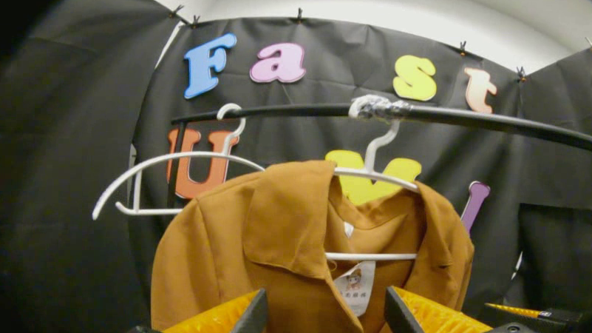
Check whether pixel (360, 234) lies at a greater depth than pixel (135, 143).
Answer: no
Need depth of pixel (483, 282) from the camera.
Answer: approximately 59.5 centimetres
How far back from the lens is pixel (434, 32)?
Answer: approximately 76.2 centimetres
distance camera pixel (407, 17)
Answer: approximately 79.1 centimetres
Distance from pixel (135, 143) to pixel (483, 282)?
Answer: approximately 157.4 centimetres
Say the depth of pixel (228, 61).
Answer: approximately 85.4 centimetres
